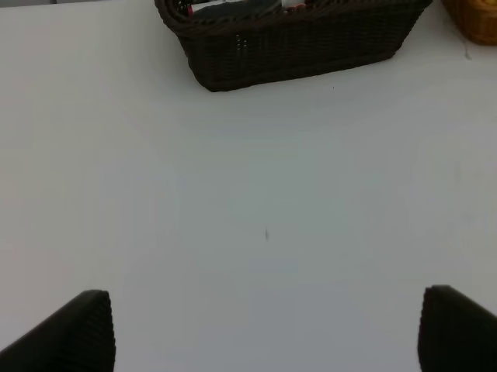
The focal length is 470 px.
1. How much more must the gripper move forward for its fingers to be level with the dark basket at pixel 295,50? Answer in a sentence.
Along the gripper's pointing direction, the dark basket at pixel 295,50 lies ahead of the fingertips by 39.9 cm.
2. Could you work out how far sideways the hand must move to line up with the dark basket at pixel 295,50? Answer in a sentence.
The side offset from the fingertips to the dark basket at pixel 295,50 works out to 4.3 cm to the right.
